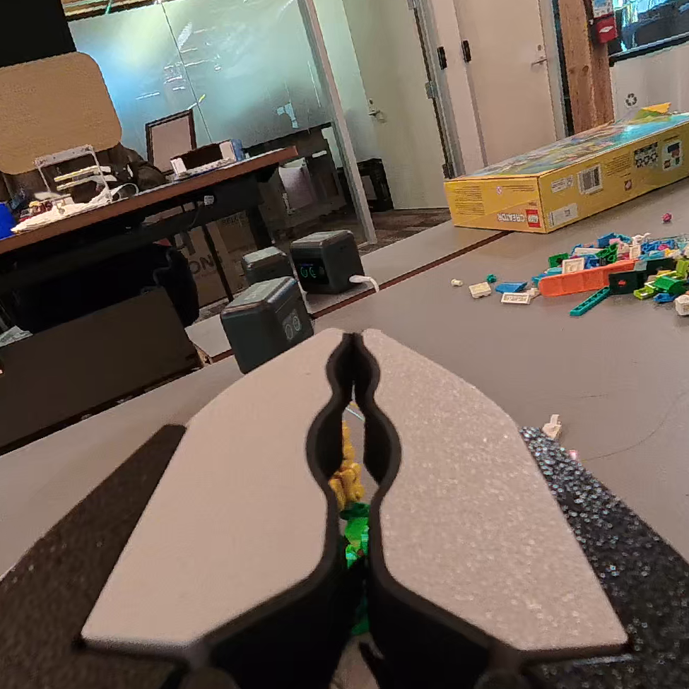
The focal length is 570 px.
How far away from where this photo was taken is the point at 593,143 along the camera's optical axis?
67.4 centimetres

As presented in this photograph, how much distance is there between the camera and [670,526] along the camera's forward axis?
20.1 centimetres

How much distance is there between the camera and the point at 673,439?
24.4 cm

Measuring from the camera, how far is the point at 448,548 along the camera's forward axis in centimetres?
7.3

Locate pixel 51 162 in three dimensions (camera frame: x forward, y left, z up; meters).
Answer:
(1.560, 0.777, 0.472)

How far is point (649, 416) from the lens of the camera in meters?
0.265

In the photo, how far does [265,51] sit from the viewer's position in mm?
3987

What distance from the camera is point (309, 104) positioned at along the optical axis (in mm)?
4195

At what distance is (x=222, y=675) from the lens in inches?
2.27

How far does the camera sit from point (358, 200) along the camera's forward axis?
441.0 cm

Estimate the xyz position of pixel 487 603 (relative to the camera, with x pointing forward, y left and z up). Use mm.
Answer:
(66, -17, -31)

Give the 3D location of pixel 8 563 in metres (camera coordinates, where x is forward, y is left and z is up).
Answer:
(0.307, 0.183, -0.122)
